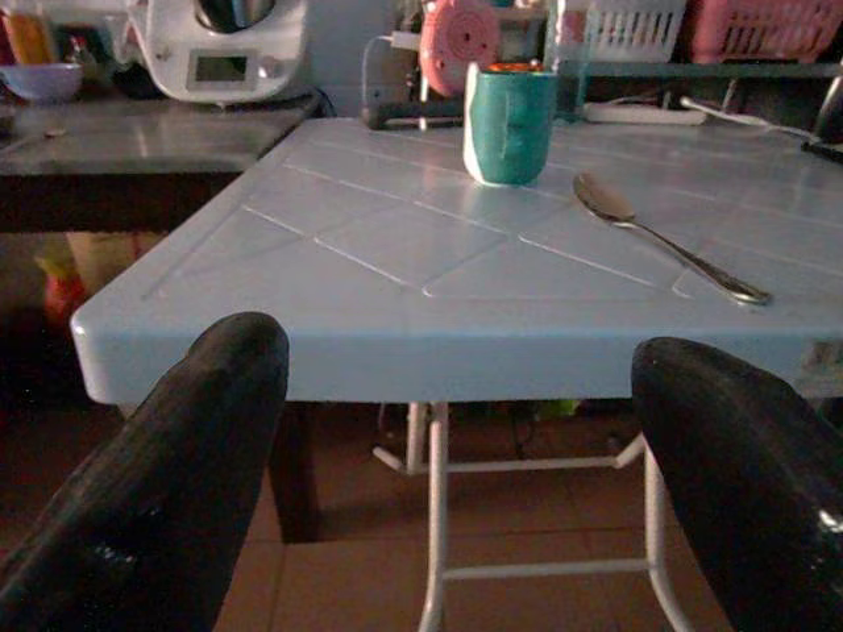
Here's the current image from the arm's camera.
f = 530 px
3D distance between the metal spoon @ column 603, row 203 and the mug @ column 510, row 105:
11.3 centimeters
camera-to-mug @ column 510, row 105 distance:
42.8 centimeters
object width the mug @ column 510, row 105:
7.3 centimeters
